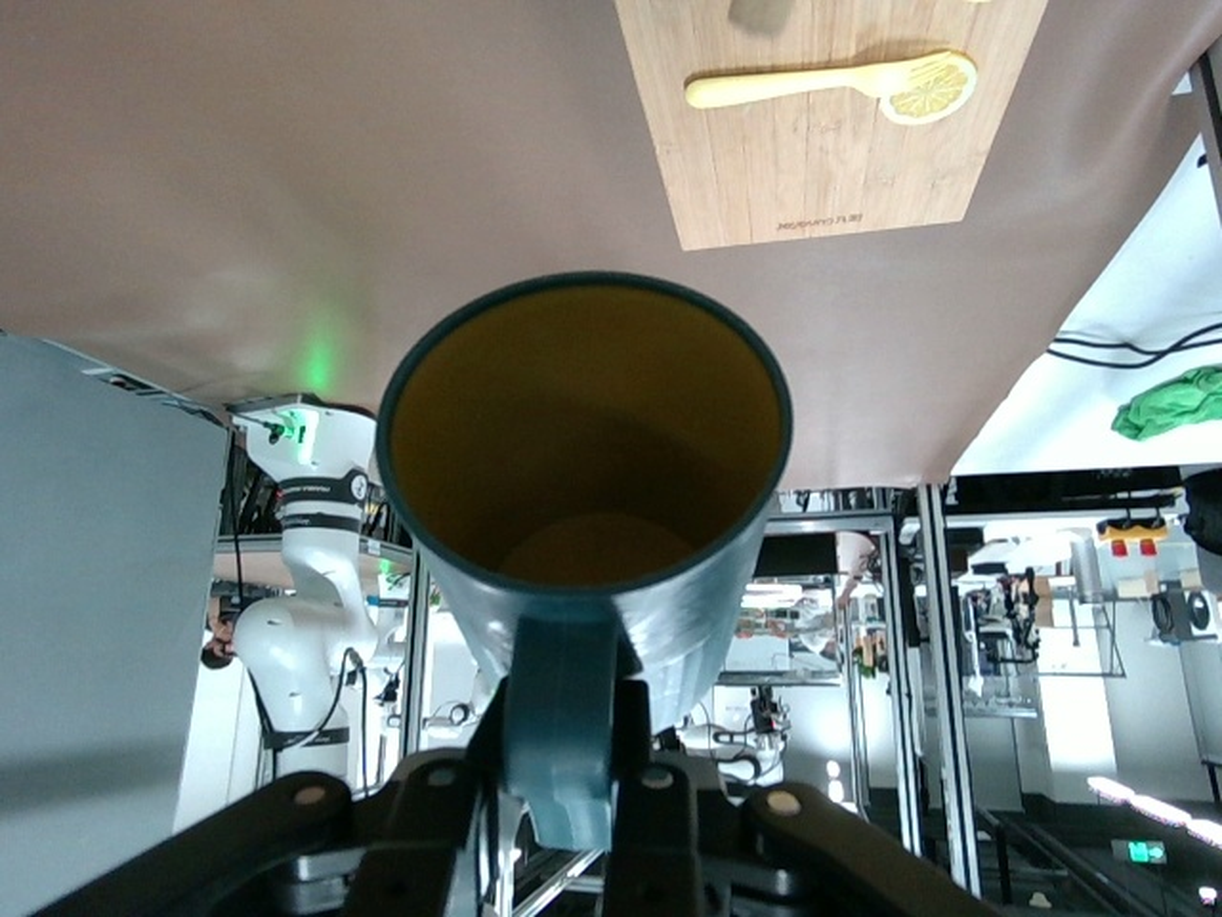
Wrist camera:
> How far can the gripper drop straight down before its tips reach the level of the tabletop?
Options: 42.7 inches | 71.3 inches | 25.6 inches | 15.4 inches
15.4 inches
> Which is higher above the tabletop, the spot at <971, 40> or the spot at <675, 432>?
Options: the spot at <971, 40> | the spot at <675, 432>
the spot at <675, 432>
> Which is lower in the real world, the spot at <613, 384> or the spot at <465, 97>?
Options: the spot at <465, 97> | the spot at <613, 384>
the spot at <465, 97>
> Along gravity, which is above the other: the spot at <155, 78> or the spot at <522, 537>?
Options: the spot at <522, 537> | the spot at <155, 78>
the spot at <522, 537>
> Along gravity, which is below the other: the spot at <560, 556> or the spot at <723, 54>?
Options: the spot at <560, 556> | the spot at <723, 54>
the spot at <723, 54>
